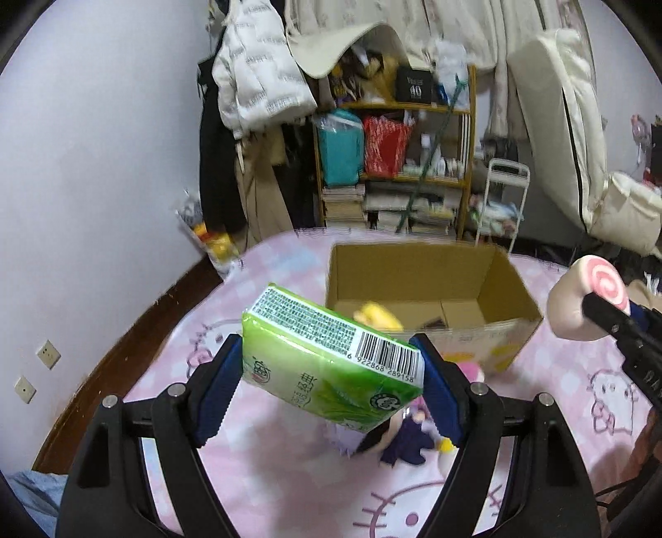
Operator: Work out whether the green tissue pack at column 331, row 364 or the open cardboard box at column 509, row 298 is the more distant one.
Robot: The open cardboard box, it's more distant.
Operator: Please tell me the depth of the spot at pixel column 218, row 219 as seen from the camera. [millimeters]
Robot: It's 1021 mm away.
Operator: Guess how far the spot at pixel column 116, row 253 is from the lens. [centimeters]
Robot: It's 78.1 cm away.
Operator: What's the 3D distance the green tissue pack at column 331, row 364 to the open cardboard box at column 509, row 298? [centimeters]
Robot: I'd say 30.9 cm.
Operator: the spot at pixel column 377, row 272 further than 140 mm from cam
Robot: yep
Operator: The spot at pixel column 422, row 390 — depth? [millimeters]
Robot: Approximately 87 mm.
